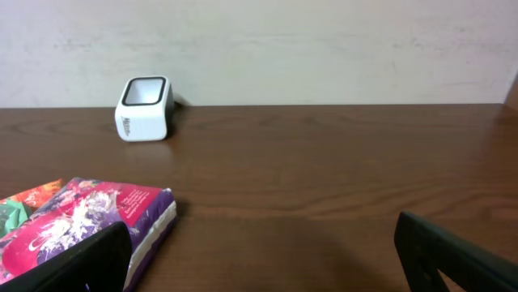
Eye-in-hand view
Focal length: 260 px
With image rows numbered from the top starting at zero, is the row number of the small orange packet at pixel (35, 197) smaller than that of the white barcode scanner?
no
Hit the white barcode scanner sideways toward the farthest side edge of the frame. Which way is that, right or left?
right
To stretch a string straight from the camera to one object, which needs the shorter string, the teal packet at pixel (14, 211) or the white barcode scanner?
the teal packet
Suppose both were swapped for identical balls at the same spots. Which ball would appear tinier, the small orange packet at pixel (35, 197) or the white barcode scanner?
the white barcode scanner
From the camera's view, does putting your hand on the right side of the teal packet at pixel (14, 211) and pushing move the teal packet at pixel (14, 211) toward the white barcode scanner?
no
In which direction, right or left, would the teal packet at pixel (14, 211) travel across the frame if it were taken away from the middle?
left
